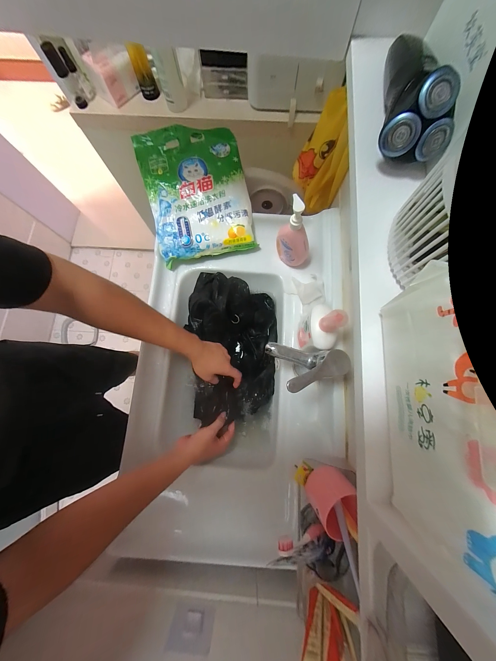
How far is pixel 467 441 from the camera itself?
105mm

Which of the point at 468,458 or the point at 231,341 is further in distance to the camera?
the point at 231,341

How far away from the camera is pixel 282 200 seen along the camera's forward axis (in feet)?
2.14

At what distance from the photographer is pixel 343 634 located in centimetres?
31.2

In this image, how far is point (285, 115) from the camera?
0.62 meters

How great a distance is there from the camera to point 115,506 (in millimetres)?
351

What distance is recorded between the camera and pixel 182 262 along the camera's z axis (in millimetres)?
584

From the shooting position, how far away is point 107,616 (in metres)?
0.34

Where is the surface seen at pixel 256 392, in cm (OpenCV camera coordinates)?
(2.3, 16.8, 57.8)

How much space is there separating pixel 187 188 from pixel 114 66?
16.03 inches

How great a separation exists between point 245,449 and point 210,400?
151 millimetres

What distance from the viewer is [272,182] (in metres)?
0.60

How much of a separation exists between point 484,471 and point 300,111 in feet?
2.88

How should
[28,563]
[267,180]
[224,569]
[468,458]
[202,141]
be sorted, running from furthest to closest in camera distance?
[267,180]
[202,141]
[224,569]
[28,563]
[468,458]

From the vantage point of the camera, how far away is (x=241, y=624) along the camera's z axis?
35.2 cm

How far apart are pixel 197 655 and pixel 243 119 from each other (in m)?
1.16

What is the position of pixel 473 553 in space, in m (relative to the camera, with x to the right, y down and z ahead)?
(0.103, 0.102, 0.097)

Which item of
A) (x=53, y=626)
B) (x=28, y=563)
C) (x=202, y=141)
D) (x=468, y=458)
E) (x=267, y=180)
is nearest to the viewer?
(x=468, y=458)

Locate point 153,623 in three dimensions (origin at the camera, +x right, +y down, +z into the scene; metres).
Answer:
(-0.152, 0.472, 0.342)

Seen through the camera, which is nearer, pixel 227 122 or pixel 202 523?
pixel 202 523

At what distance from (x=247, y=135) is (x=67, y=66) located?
1.640 feet

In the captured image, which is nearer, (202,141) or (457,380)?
(457,380)

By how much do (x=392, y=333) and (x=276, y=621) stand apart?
0.53 metres
